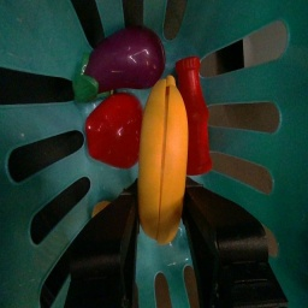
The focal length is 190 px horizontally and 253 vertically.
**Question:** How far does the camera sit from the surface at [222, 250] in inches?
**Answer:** Close to 2.8 in.

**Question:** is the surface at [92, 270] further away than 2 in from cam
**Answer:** yes

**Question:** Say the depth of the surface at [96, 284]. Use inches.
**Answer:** The surface at [96, 284] sits about 2.7 in away.

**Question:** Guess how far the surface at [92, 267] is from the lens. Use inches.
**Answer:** Roughly 2.7 in.

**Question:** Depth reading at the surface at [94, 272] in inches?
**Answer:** Roughly 2.7 in.

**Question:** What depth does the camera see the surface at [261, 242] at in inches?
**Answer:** Approximately 2.9 in.

